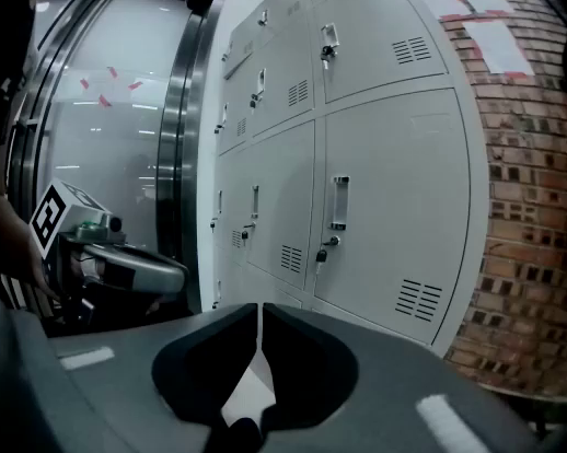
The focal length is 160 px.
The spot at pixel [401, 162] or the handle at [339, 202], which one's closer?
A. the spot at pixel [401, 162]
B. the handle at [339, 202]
A
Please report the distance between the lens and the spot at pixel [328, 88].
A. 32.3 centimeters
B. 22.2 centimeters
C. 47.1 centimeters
A
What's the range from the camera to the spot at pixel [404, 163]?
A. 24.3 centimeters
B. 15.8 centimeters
A
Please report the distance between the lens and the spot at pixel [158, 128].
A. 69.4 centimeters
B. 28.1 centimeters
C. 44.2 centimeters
A
